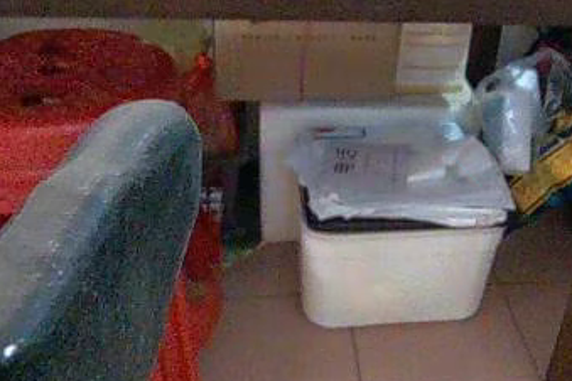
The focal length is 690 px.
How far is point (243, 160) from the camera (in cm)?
118.4
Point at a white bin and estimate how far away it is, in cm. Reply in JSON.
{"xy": [387, 275], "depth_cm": 101.7}
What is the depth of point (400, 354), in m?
1.039
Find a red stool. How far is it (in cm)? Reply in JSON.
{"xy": [0, 107], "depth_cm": 74.3}
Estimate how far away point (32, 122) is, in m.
0.719
